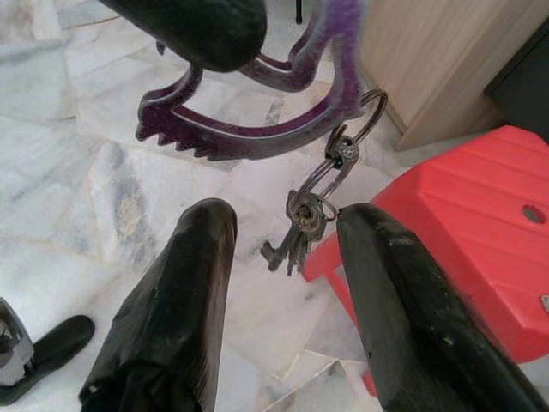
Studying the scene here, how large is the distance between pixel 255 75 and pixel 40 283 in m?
0.83

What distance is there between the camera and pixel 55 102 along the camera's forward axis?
999mm

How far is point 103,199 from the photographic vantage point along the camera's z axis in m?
0.86

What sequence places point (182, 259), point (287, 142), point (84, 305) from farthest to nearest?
point (84, 305) > point (287, 142) > point (182, 259)

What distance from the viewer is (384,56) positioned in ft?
3.28

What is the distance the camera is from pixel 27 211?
81.6 centimetres

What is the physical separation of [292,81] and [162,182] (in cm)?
85.7

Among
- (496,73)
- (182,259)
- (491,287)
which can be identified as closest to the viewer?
(182,259)

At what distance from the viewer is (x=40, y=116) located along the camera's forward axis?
968 millimetres

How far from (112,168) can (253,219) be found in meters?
0.40

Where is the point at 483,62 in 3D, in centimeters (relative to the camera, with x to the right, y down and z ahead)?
(49.9, -32.7, 81.4)

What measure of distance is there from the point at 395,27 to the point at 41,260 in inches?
41.42

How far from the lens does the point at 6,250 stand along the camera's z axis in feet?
2.50

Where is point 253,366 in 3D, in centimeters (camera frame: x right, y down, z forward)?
(-4.2, 34.6, 71.6)

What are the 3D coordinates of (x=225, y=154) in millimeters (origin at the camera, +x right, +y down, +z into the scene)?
(-14, -14, 103)

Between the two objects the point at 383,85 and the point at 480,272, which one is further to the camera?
the point at 383,85

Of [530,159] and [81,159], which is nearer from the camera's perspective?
[530,159]

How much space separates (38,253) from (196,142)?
33.27 inches

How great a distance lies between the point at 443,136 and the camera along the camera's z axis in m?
1.07

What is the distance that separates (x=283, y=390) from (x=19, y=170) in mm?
829

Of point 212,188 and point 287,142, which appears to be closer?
point 287,142

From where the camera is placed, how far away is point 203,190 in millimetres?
899

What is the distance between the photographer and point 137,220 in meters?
0.84
